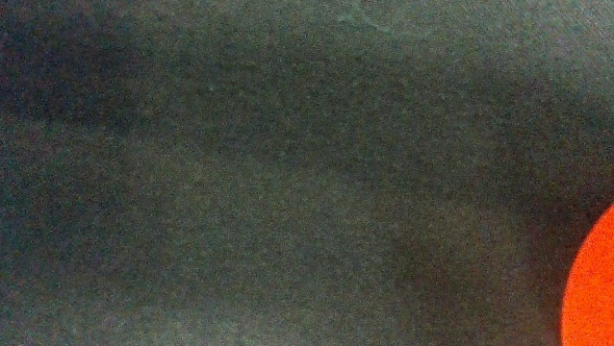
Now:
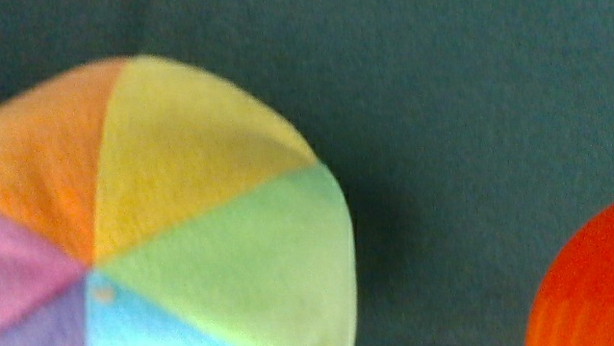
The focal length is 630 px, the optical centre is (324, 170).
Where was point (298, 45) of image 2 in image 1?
out of view
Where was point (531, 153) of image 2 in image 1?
out of view
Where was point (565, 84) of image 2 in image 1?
out of view
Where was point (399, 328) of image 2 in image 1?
out of view
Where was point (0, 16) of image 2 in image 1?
out of view
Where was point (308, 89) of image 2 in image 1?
out of view
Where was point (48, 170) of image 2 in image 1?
out of view
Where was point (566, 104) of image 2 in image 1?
out of view
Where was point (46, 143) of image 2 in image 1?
out of view
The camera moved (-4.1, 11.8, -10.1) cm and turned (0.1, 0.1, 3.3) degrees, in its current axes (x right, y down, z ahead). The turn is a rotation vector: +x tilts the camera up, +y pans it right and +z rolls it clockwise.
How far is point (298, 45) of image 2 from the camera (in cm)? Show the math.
Same point in image 1: out of view, so can't triangulate
Depth by eye ≈ 21.5 cm
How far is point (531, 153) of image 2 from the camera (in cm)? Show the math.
Same point in image 1: out of view, so can't triangulate
Depth by eye ≈ 21.4 cm
